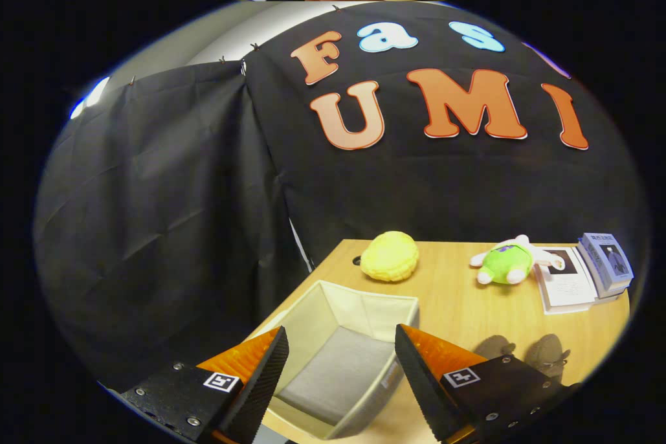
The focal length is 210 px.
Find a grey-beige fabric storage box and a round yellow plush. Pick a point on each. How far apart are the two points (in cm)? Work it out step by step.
Grey-beige fabric storage box: at (342, 376), depth ≈ 32.1 cm
Round yellow plush: at (390, 254), depth ≈ 52.3 cm
Offset across the image ≈ 27.9 cm
Depth offset = 52.3 - 32.1 = 20.2 cm
Straight-line distance = √(offset across the image² + depth offset²) = √(27.9² + 20.2²) = 34.4 cm
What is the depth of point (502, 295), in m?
0.387
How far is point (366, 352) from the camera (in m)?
0.356
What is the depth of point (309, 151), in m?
0.856
